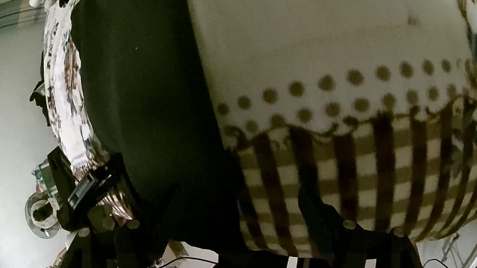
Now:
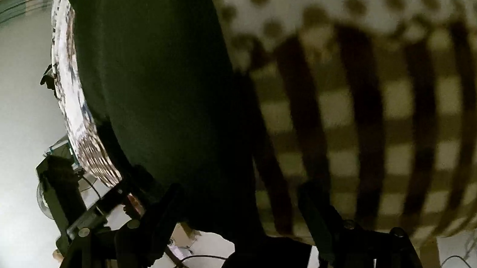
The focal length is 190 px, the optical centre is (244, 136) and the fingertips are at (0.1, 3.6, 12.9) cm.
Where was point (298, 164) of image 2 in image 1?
[265, 206]
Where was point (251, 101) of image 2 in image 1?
[236, 166]
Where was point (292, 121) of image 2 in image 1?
[262, 180]
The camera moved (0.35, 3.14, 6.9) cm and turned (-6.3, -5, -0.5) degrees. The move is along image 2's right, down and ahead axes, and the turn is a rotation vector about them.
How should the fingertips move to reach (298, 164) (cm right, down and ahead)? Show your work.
Same point in image 1: (265, 206)
Lens distortion: too large to triangulate
Depth ≈ 12.0 cm
Right of the camera ≈ 3.5 cm
Down from the camera ≈ 1.9 cm
From the fingertips = (right, down, depth) - fingertips = (3.5, 1.9, 12.0) - (0.1, 3.6, 12.9) = (3.4, -1.7, -0.9) cm
Between the fingers? no
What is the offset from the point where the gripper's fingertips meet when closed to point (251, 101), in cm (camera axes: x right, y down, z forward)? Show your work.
Same point in image 1: (236, 166)
Lens distortion: small
Without the rotation = (236, 166) rotated by (6.3, 5, 0.5) degrees = (252, 145)
Shift in y = 145 - 101 = 44 px
Pixels from centre = 145 - 136 = 9 px
Depth = (focal length × move down - pixels from centre × move ahead) / shift = (190 × 3.14 - 9 × 6.9) / 44 = (596.6 - 62.1) / 44 = 534.5 / 44 = 12.1 cm
Right of the camera = (x - centre x) × depth / focal length = (251 - 244) × 12.1 / 190 = 0.4 cm
Down from the camera = (y - centre y) × depth / focal length = (101 - 136) × 12.1 / 190 = -2.2 cm
From the fingertips = (right, down, depth) - fingertips = (0.4, -2.2, 12.1) - (0.1, 3.6, 12.9) = (0.3, -5.8, -0.8) cm
Between the fingers? no
